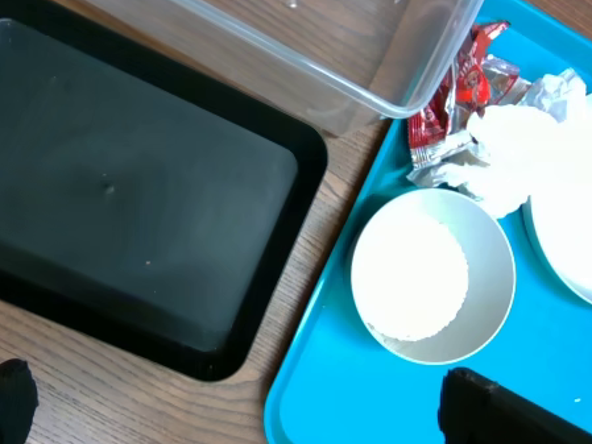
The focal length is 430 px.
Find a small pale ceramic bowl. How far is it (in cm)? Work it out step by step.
Pixel: (443, 204)
Edges: (373, 336), (491, 219)
Apparent size = √((491 − 373)² + (336 − 219)²) = 166 px
Real size ≈ 11.9 cm
Depth = focal length × real size / apparent size = 430 × 11.9 / 166 = 30.8 cm
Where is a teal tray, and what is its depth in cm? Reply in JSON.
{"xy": [570, 355], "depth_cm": 35.4}
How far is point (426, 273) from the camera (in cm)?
33.0
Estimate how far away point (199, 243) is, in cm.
31.8
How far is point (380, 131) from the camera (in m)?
0.342
